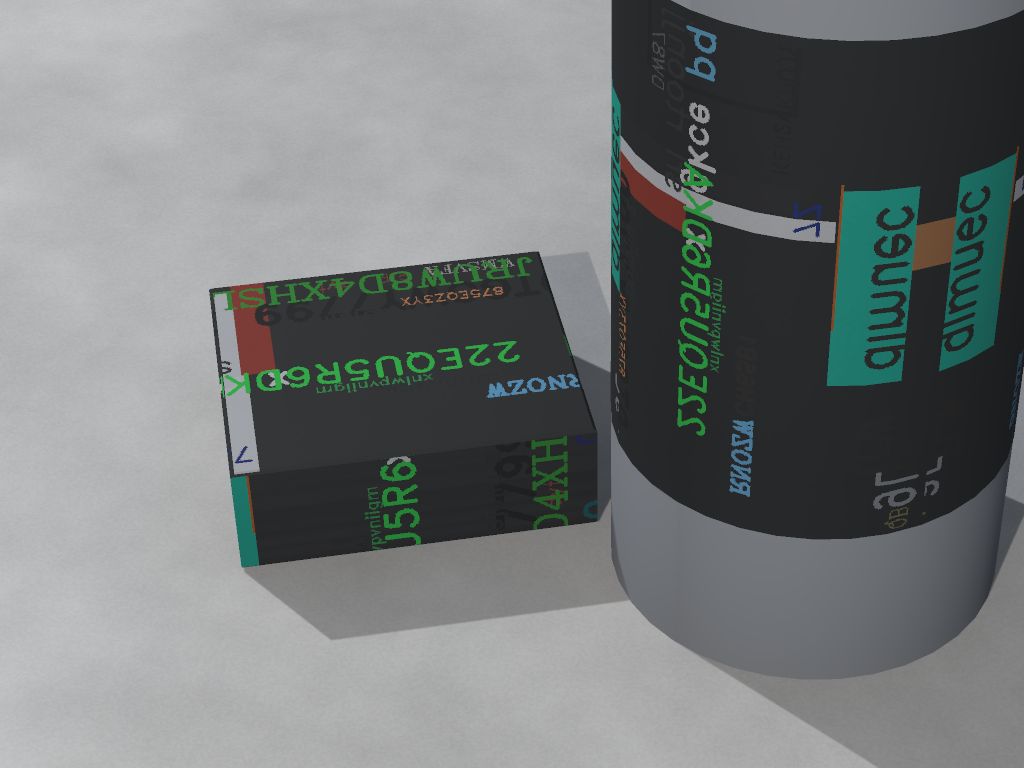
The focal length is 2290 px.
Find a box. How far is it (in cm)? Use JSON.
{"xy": [400, 409], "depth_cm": 52.7}
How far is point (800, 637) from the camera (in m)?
0.486
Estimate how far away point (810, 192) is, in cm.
42.0
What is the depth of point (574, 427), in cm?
52.0
